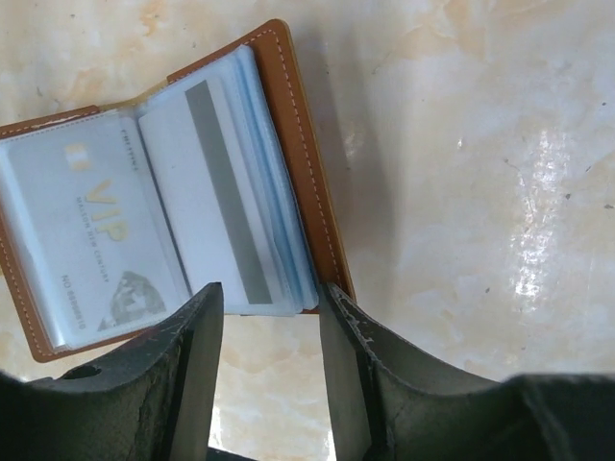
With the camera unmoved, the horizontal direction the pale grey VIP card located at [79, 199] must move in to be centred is right.
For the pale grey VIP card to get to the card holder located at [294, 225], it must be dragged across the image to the right.
